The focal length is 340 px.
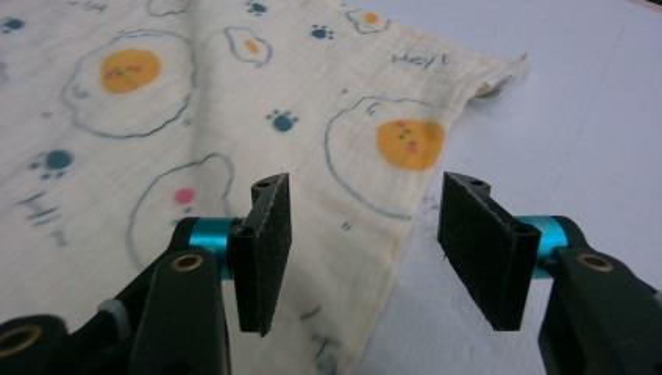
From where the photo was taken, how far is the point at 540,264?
74 millimetres

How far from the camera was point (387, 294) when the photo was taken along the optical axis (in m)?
0.13

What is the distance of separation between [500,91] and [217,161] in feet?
0.54

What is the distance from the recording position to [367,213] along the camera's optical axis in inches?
5.81

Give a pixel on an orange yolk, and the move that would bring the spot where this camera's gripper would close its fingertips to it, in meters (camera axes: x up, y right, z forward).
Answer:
[409,142], offset (0.029, 0.032, 0.061)

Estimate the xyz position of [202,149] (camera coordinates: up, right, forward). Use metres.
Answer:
(0.018, -0.061, 0.162)

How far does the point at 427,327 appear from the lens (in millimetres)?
122

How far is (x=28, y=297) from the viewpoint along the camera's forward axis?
0.390 ft

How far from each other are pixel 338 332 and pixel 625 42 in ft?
0.94

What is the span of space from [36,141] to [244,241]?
0.15m

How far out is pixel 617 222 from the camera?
15.4 centimetres

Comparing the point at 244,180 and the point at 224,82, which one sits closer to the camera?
the point at 244,180

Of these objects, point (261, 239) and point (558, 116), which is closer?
point (261, 239)

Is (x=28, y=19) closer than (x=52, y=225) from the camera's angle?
No

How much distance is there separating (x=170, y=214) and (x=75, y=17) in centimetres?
17.2

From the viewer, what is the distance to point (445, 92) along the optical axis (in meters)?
0.20

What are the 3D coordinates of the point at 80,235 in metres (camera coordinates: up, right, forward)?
(-0.019, -0.099, 0.133)

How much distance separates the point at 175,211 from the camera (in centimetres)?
14.2
